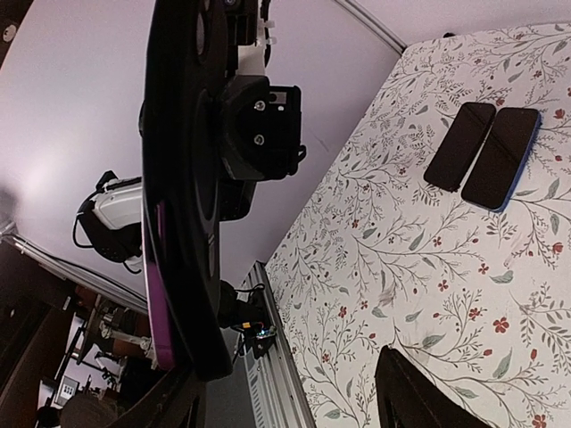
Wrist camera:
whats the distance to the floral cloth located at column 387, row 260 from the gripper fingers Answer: 35.8 centimeters.
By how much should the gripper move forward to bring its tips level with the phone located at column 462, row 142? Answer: 32.0 centimeters.
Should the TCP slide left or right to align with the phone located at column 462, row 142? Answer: Right.
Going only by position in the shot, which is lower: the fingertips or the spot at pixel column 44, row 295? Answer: The fingertips.
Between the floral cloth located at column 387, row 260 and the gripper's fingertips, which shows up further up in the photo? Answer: The floral cloth located at column 387, row 260.
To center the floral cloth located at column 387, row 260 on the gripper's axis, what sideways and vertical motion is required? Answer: 14.5 centimeters to the right / 15.5 centimeters down.
